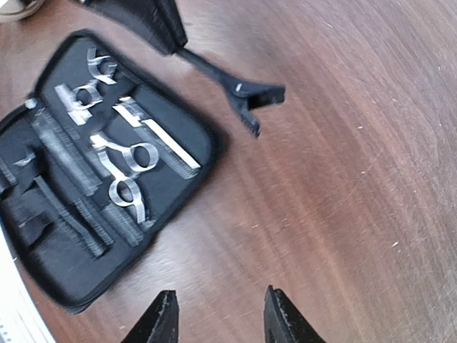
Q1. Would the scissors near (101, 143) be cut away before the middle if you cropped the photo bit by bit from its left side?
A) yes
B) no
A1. A

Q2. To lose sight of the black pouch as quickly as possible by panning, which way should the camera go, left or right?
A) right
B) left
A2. A

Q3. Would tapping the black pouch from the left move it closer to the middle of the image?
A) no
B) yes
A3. B

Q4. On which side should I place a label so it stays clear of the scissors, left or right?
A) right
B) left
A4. A

